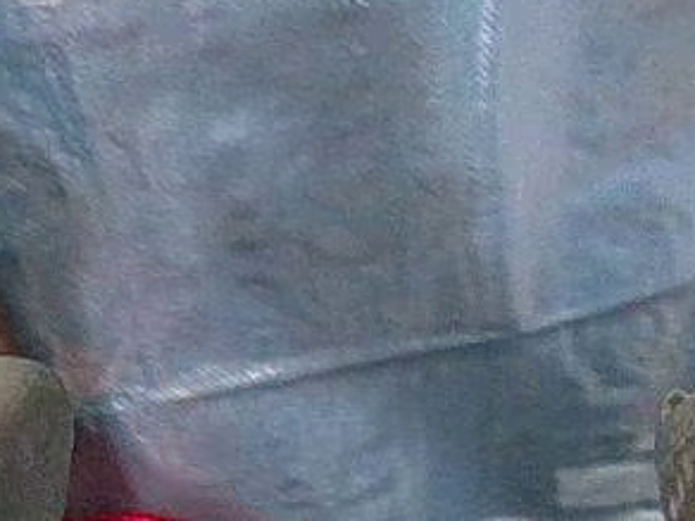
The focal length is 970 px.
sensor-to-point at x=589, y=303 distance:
459 mm.
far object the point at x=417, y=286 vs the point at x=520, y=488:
The point at x=520, y=488.
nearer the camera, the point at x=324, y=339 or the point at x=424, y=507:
The point at x=324, y=339.
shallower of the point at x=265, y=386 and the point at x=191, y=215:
The point at x=191, y=215.
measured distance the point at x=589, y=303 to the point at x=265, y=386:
157 mm.
